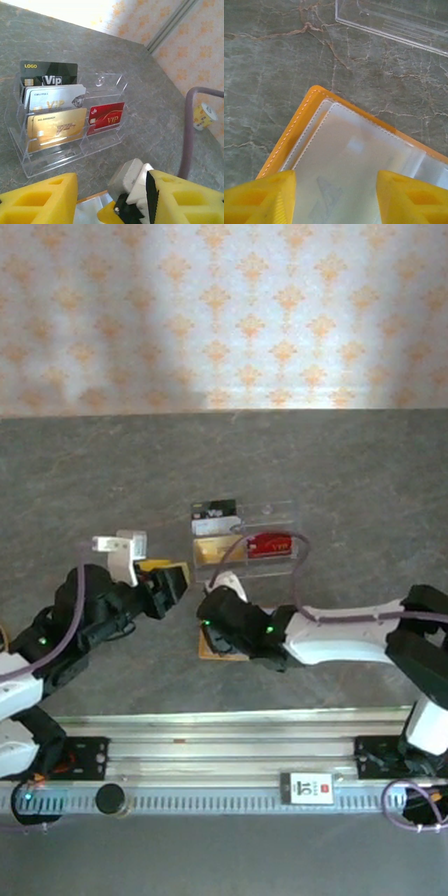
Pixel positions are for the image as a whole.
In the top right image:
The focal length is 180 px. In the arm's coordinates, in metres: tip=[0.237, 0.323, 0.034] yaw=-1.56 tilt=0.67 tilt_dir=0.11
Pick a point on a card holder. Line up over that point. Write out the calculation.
Card holder: at (348, 158)
Spot straight below the gripper: (338, 174)
Error right in the image ~ 0.006 m
Error up in the image ~ 0.009 m
Image right, in the arm's axes = (cos(yaw), sin(yaw)) = (cos(-1.56), sin(-1.56)) = (0.011, -1.000)
Image up, in the arm's axes = (-sin(yaw), cos(yaw)) = (1.000, 0.011)
Move = error right * image right + error up * image up = 0.006 * (0.011, -1.000) + 0.009 * (1.000, 0.011) = (0.009, -0.006) m
Target = tip + move = (0.237, 0.323) + (0.009, -0.006) = (0.246, 0.317) m
Length of the move = sqrt(0.009**2 + (-0.006)**2) = 0.011 m
Lined up before moving (within 0.02 m)? 0.011 < 0.02, so yes
